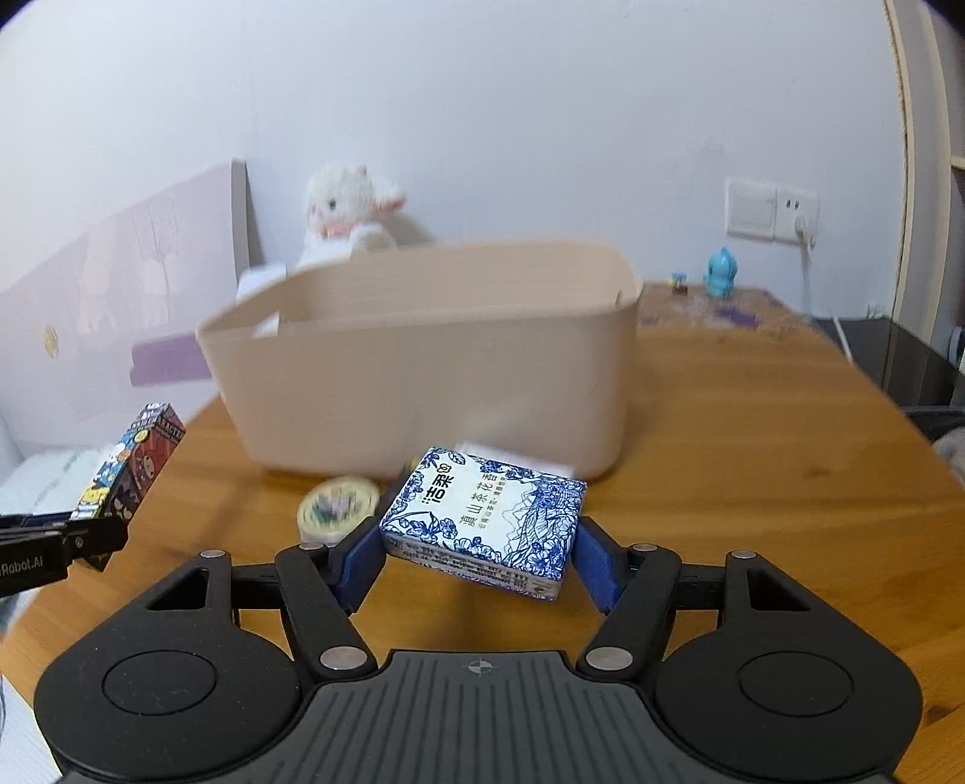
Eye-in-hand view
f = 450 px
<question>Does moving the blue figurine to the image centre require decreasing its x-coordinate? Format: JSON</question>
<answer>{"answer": "yes"}</answer>
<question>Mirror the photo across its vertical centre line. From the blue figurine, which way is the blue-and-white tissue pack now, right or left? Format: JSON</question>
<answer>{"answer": "right"}</answer>
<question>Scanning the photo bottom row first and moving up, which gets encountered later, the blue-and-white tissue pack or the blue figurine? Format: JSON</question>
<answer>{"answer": "the blue figurine"}</answer>
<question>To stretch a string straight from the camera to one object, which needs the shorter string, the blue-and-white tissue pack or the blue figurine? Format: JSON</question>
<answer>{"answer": "the blue-and-white tissue pack"}</answer>
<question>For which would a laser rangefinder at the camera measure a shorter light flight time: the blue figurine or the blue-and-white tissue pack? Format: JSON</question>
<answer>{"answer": "the blue-and-white tissue pack"}</answer>
